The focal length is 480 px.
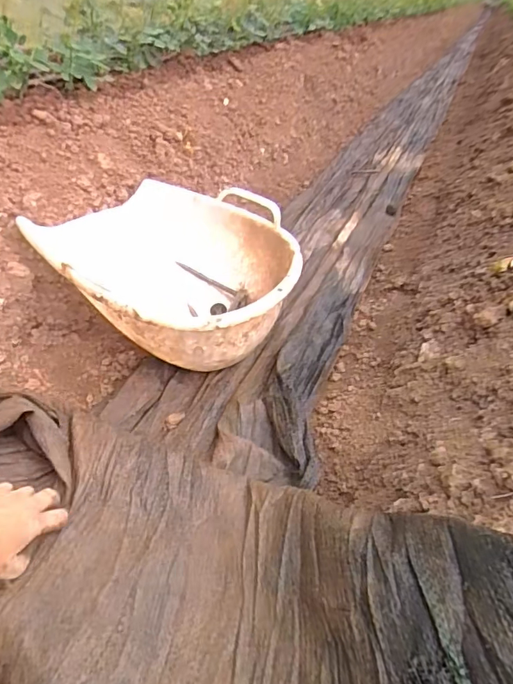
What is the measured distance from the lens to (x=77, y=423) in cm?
64.7

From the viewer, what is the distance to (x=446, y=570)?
14.19 inches

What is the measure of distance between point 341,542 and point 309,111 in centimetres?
190.9

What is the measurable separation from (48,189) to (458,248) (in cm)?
85.6

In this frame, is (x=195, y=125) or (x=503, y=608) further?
(x=195, y=125)

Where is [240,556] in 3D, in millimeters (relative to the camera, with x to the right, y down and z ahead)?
(-18, 236, 527)

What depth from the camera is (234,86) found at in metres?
1.602

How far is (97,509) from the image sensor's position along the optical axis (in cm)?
57.9

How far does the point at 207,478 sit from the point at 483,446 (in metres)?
0.330

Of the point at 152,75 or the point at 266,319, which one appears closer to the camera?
the point at 266,319

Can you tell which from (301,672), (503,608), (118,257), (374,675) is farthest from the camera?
(118,257)

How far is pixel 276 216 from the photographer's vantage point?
3.122 ft

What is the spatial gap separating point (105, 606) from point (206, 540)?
0.124 meters

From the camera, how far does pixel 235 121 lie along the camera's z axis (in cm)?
149.5

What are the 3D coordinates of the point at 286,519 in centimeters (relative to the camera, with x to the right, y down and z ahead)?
(3.3, 19.4, 52.2)

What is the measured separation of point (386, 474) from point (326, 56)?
8.490 ft

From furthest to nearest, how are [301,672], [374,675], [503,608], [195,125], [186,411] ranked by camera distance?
[195,125] > [186,411] > [301,672] > [374,675] > [503,608]

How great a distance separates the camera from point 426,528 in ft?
1.309

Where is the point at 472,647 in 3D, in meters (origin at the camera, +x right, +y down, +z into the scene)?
(0.142, 0.200, 0.312)

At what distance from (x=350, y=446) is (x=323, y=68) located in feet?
7.751

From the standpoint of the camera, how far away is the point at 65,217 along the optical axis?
0.871 metres

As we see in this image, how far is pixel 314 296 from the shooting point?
3.329 feet

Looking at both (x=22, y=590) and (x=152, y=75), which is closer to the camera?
(x=22, y=590)
